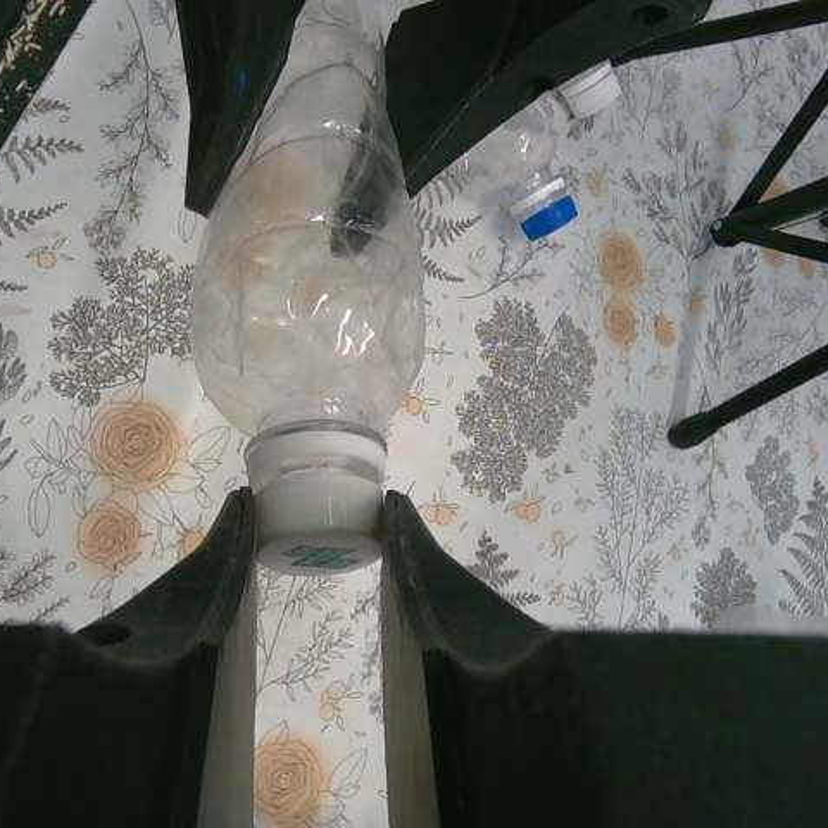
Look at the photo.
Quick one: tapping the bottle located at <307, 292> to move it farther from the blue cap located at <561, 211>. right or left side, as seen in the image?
Right
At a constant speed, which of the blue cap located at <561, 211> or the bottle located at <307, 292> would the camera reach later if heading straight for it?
The blue cap
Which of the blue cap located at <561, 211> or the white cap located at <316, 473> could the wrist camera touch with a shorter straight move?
The white cap
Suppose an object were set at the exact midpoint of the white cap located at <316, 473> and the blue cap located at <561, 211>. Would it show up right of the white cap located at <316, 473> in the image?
Yes
